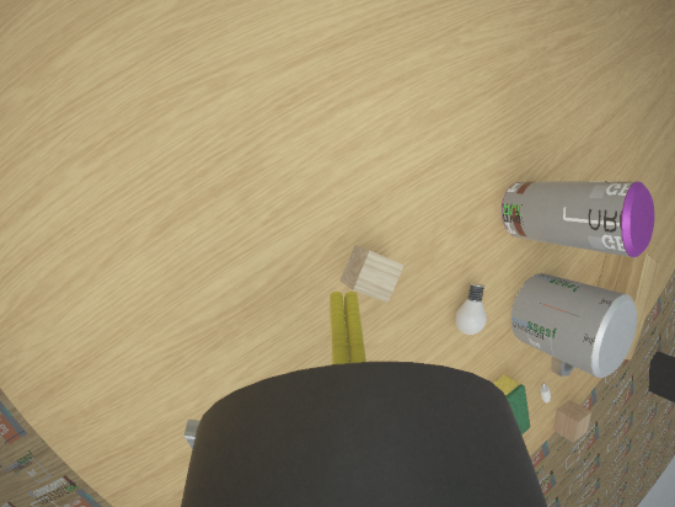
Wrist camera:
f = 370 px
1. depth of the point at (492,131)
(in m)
0.298 m
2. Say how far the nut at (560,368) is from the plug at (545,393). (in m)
0.034 m
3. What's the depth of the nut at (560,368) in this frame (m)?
0.359 m
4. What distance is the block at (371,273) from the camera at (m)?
0.250 m
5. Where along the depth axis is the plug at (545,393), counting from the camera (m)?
0.365 m
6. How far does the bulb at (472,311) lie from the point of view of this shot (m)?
0.291 m
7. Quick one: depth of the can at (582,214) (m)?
0.222 m
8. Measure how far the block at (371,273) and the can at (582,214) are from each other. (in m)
0.159 m
